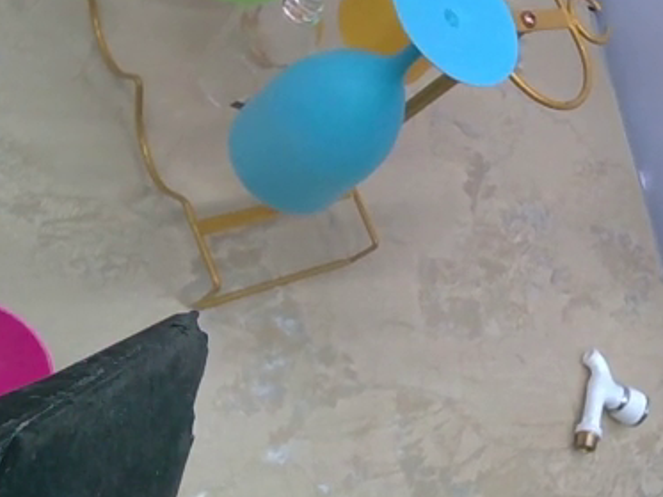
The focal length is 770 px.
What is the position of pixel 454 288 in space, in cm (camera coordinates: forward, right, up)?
(74.4, 12.1, -3.9)

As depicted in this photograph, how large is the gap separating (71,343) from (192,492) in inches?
5.23

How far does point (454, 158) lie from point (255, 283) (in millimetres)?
273

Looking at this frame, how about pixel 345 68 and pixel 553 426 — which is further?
pixel 553 426

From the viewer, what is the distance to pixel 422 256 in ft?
2.424

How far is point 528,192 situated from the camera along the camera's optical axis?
0.842 m

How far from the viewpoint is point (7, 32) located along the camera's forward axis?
2.002 feet

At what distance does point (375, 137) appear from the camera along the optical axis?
41.2 cm

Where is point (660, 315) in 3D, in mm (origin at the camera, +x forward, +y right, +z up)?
(894, 405, -85)

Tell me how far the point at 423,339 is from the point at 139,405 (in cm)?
59.7

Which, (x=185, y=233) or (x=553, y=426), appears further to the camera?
(x=553, y=426)

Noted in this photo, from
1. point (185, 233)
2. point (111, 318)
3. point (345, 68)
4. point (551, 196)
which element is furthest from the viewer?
point (551, 196)

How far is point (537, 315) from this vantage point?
792 millimetres

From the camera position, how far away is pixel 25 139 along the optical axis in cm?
59.3

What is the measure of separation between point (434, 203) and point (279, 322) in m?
0.216

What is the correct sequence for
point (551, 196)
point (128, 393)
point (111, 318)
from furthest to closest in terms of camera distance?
point (551, 196), point (111, 318), point (128, 393)

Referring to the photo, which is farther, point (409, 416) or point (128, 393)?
point (409, 416)

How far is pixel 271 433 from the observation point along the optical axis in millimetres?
612

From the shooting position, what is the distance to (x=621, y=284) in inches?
34.44

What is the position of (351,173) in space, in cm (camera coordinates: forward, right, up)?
(42.8, 1.2, 4.2)

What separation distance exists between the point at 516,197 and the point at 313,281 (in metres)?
0.283

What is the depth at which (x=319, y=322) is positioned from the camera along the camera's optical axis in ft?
2.169

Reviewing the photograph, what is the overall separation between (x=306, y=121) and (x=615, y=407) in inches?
21.00
